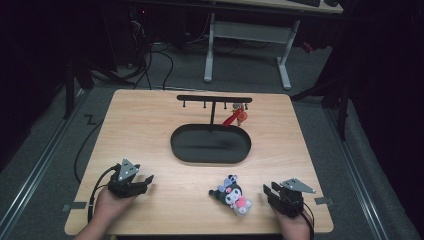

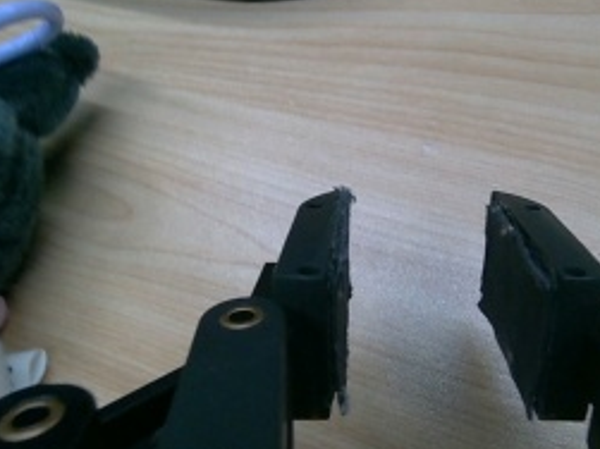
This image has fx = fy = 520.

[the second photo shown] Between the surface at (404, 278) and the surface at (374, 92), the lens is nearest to the surface at (404, 278).
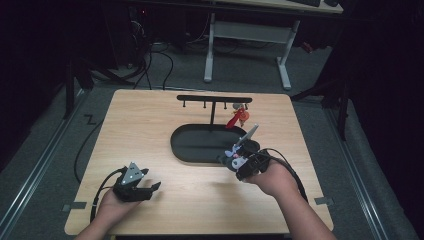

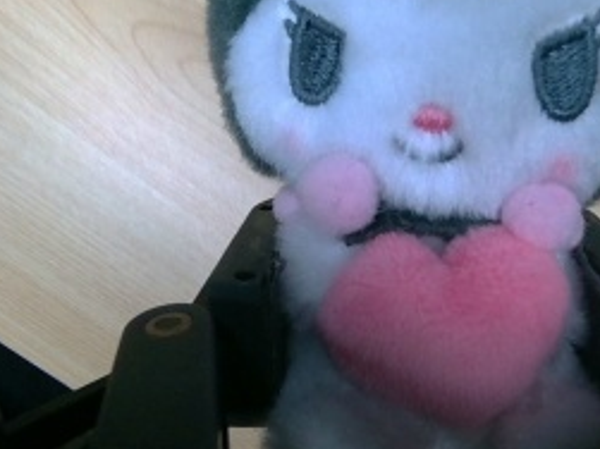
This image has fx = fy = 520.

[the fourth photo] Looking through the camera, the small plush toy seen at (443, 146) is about 2.8 in away.
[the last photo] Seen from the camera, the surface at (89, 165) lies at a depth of 8.5 in.
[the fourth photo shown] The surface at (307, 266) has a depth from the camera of 3.2 in.
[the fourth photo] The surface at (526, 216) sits 2.8 in from the camera.
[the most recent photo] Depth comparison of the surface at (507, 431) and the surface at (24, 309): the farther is the surface at (24, 309).
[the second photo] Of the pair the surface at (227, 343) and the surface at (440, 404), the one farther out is the surface at (440, 404).
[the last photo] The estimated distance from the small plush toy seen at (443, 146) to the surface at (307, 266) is 1.1 in.
